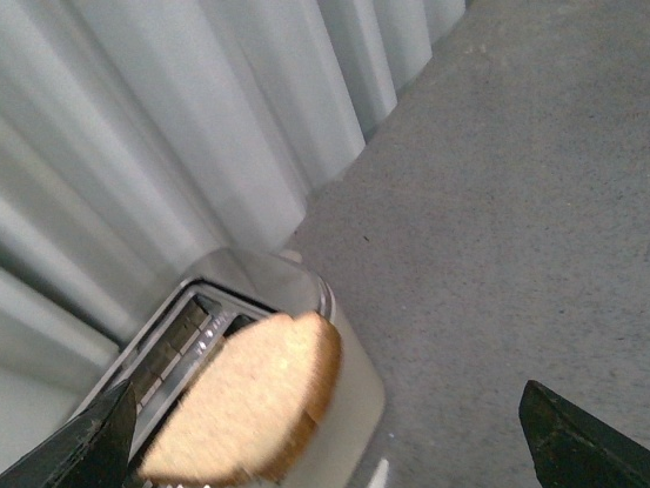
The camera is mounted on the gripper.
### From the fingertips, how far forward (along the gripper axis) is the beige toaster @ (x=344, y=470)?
Looks like 0.19 meters.

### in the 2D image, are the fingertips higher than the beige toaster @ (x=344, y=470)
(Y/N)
Y.

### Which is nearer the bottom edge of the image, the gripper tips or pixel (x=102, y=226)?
The gripper tips are closer to the bottom edge than pixel (x=102, y=226).

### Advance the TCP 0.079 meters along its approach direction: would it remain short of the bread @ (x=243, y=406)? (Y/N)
Y.

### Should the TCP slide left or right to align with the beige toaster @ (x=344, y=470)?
Right!

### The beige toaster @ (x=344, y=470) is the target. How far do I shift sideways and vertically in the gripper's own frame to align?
Aligning the claw with the beige toaster @ (x=344, y=470) in the end effector's frame takes 0.05 meters to the right and 0.26 meters down.

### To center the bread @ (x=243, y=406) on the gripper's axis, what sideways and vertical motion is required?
To center the bread @ (x=243, y=406) on the tool axis, the gripper moves 0.03 meters to the left and 0.11 meters down.

